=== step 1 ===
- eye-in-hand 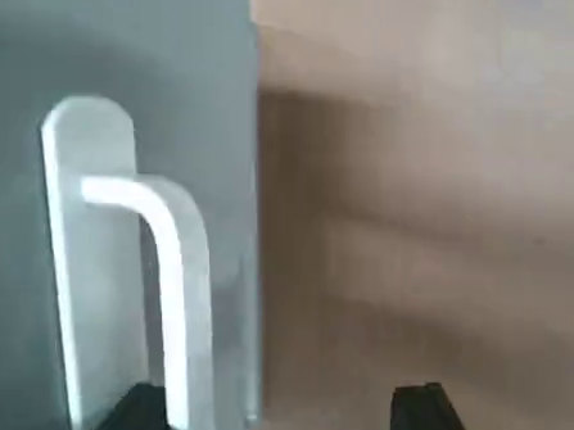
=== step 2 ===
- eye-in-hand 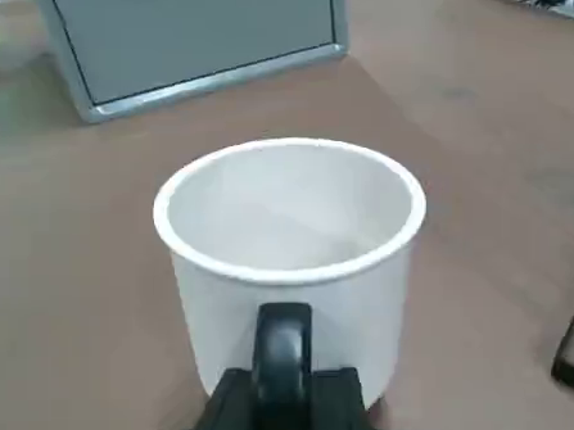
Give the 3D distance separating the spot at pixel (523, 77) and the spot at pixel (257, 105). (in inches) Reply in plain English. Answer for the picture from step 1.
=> Taking depth into account, the spot at pixel (523, 77) and the spot at pixel (257, 105) are 7.6 inches apart.
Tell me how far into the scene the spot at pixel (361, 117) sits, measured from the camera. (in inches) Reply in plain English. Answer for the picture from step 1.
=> The z-distance from the camera to the spot at pixel (361, 117) is 14.2 inches.
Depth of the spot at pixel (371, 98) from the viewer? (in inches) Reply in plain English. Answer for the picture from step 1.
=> The distance from the camera to the spot at pixel (371, 98) is 14.0 inches.
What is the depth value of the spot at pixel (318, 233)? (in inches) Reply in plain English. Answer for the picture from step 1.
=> The spot at pixel (318, 233) has a depth from the camera of 15.4 inches.
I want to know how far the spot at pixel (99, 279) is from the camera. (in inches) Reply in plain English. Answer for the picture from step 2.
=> Relative to the camera, the spot at pixel (99, 279) sits at a depth of 13.4 inches.
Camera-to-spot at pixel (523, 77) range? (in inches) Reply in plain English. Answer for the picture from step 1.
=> From the lens, the spot at pixel (523, 77) is about 12.2 inches away.
